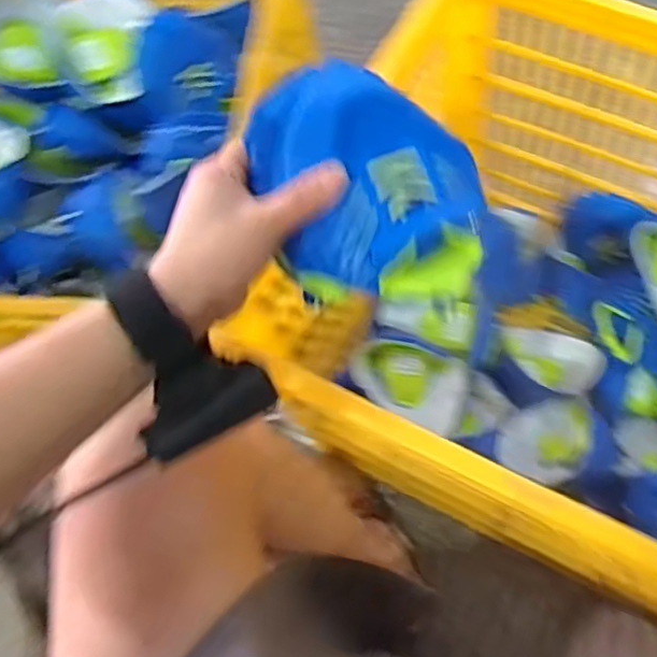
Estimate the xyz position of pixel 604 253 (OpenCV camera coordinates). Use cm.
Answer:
(39.0, -10.6, 84.9)

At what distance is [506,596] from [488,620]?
0.034 meters

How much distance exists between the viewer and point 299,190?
14.16 inches

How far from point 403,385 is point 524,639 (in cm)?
32.8

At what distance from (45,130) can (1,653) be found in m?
0.581

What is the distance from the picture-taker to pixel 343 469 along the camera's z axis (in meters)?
0.854

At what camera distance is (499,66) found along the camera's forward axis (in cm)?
102.5

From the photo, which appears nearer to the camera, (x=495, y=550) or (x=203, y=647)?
(x=203, y=647)

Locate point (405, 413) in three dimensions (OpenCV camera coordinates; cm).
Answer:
(9.1, 9.0, 71.4)

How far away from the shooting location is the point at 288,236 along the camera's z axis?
1.207ft

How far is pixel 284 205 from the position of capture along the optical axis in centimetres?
35.9

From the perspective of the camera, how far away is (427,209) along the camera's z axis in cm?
36.9

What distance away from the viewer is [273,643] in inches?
19.49

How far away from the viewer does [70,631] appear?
0.500 meters

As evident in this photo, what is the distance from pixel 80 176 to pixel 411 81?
0.423 metres

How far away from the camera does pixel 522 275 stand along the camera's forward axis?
2.813 ft

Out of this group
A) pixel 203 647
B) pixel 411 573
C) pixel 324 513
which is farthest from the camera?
pixel 411 573

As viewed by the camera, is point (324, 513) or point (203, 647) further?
point (324, 513)

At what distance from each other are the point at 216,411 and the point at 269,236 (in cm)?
9.8

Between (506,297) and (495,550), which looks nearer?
(495,550)

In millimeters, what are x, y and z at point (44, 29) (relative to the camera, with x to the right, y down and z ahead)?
(-328, -364, 838)

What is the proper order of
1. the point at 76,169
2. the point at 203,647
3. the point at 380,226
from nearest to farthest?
1. the point at 380,226
2. the point at 203,647
3. the point at 76,169

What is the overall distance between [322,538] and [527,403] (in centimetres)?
33.7
